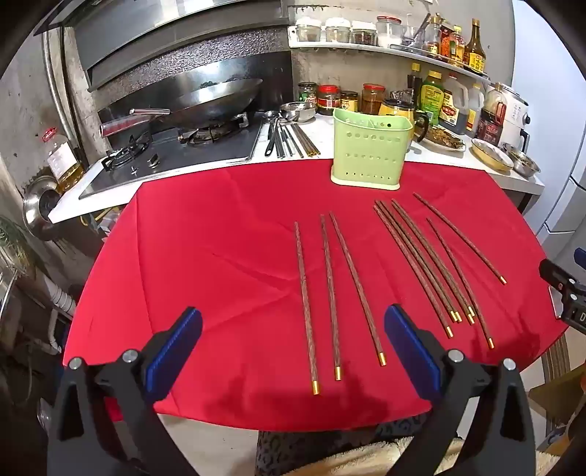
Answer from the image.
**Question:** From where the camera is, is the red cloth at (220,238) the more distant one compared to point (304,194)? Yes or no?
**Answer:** No.

